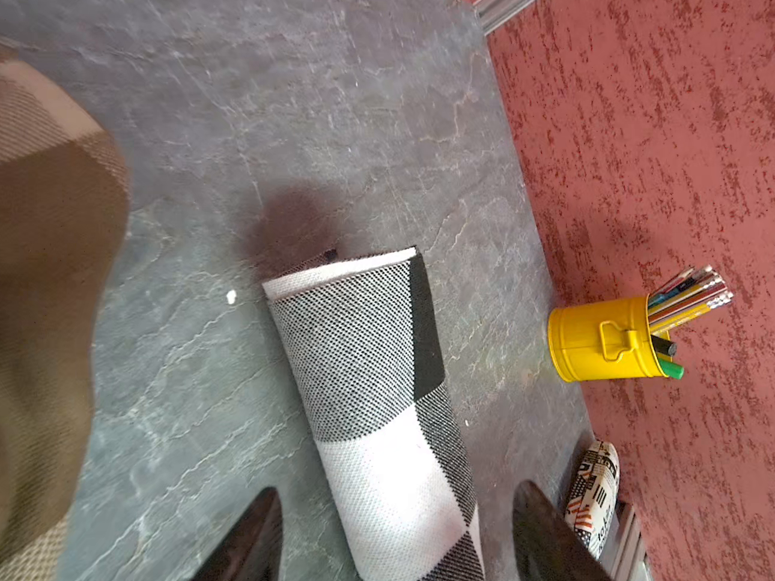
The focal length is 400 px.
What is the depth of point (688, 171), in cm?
50.2
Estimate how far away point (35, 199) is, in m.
0.143
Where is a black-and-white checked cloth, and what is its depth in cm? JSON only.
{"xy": [352, 310], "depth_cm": 19.3}
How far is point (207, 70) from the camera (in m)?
0.245
